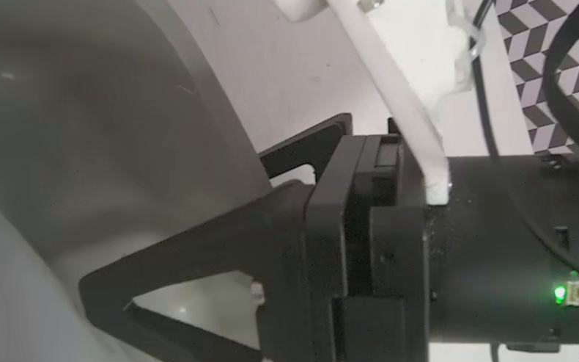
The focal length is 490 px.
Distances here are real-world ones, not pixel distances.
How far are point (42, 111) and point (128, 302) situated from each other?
0.078 meters

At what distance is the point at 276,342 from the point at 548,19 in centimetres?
50.3

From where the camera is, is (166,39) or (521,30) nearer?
(166,39)

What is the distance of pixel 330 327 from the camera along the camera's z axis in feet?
0.412

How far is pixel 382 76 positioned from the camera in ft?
0.424

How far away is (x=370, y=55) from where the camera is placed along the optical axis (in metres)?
0.128

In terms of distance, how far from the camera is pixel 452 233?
0.437ft

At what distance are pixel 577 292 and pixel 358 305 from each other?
0.192 feet

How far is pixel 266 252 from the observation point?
124mm

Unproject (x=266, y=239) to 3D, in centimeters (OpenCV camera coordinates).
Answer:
(-0.5, 1.3, 12.3)

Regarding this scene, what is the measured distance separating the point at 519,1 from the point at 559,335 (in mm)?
470

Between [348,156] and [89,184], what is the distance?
105 mm

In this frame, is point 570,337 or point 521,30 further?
point 521,30

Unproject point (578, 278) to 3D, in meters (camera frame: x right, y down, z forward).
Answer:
(0.076, 0.024, 0.126)

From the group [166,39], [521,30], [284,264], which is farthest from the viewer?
[521,30]

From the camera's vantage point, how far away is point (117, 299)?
5.87 inches

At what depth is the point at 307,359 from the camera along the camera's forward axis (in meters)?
0.128

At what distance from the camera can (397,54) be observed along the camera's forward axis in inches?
5.23

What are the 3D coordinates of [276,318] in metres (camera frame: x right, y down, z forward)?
(-0.003, 0.032, 0.127)

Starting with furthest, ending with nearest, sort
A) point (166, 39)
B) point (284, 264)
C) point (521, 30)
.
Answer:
1. point (521, 30)
2. point (166, 39)
3. point (284, 264)

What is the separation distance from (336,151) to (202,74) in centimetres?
5.0

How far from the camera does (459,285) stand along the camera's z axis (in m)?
0.134

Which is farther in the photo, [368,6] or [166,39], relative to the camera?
[166,39]
